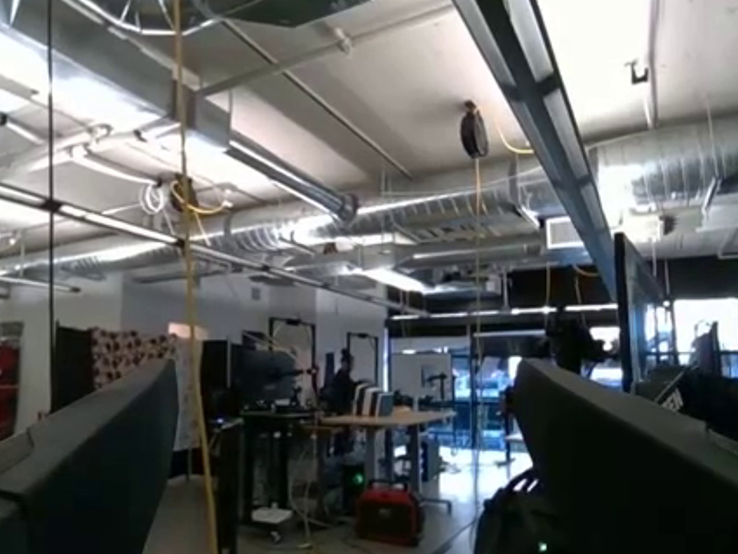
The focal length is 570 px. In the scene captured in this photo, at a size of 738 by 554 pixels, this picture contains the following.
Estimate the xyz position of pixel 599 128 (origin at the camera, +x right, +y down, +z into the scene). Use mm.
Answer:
(1330, -867, 3503)

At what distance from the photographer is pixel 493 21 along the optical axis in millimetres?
1939

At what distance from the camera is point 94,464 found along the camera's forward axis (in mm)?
67

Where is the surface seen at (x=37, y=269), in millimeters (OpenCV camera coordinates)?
(-2961, -74, 4709)

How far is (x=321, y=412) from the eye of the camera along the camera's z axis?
4.43 meters

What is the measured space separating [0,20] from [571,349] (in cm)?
213.8

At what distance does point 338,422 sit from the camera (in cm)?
413.0

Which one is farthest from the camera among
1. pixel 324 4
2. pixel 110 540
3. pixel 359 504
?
pixel 359 504

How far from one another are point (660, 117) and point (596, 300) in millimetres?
2028

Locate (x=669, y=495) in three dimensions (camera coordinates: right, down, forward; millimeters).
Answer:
(37, 27, 74)

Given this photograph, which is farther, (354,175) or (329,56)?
(354,175)

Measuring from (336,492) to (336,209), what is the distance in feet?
7.53

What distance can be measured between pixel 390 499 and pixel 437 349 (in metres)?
1.49

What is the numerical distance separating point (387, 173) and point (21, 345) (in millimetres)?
3413

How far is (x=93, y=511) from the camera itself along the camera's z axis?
66mm

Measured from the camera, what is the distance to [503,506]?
0.55 meters

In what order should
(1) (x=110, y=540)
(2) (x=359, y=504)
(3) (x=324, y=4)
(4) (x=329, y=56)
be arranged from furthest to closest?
(2) (x=359, y=504) > (4) (x=329, y=56) > (3) (x=324, y=4) > (1) (x=110, y=540)

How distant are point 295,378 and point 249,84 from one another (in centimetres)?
233.4

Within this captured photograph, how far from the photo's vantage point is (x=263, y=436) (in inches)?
160.21

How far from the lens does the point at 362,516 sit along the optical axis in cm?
408.3

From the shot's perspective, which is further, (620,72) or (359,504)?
(359,504)

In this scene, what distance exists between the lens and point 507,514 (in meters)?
0.53
